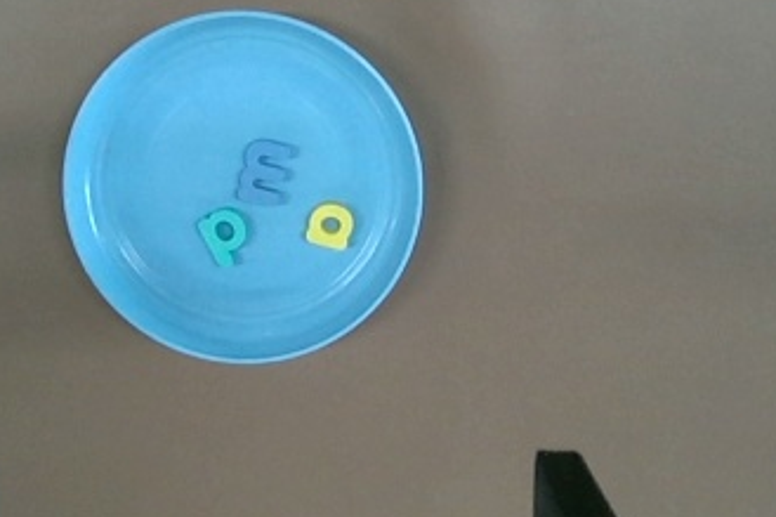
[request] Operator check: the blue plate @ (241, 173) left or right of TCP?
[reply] left
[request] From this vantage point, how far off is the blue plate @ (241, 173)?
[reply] around 52.0 cm
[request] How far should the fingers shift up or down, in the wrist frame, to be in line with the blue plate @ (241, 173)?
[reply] up 0.4 cm
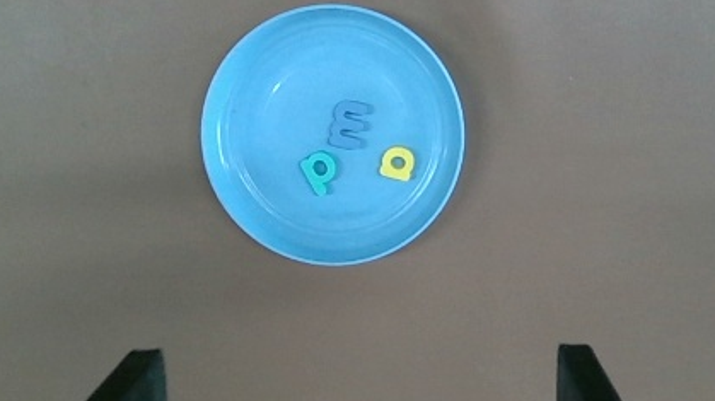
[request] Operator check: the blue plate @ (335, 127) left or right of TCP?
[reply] left
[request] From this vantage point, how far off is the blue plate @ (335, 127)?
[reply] around 51.4 cm
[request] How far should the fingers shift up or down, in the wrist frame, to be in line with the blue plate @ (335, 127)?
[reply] up 1.8 cm
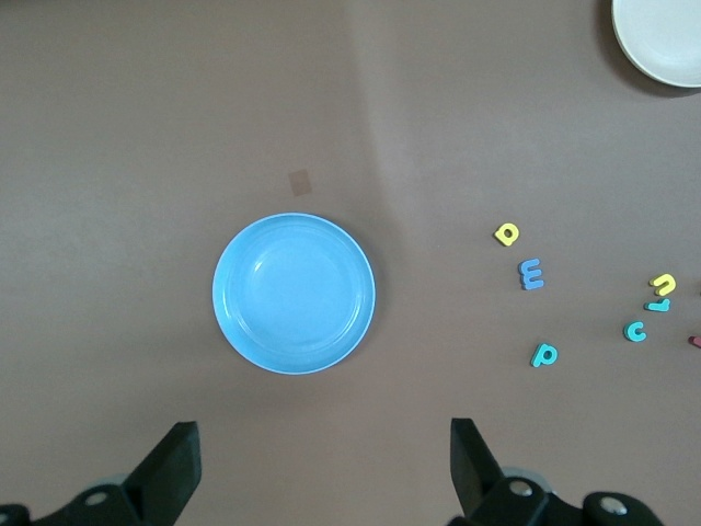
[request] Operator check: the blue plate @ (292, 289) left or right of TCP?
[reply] left
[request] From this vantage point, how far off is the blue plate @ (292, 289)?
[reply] around 53.5 cm
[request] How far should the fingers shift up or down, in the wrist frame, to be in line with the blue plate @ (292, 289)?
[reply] up 0.2 cm
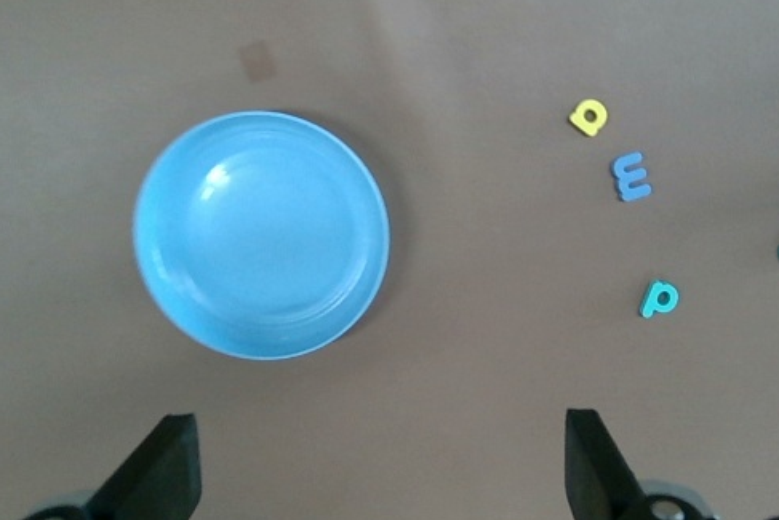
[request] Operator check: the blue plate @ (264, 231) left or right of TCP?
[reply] left
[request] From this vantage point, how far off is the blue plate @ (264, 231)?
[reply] around 50.2 cm
